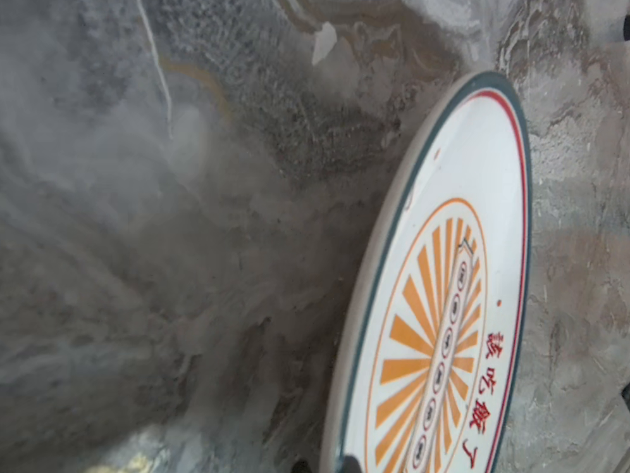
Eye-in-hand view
Q1. From the camera's point of view, which is nearer: point (448,1) or point (77,459)? Tell me briefly.
A1. Should be point (77,459).

Q2. Tell me by how much point (592,119) is farther from the camera than point (505,418). Tell me briefly.
A2. Estimated 6.3 centimeters.

Q3. Could you figure out which of point (611,412) and point (54,115) is farther away? Tell me briefly.
A3. Looks like point (611,412).

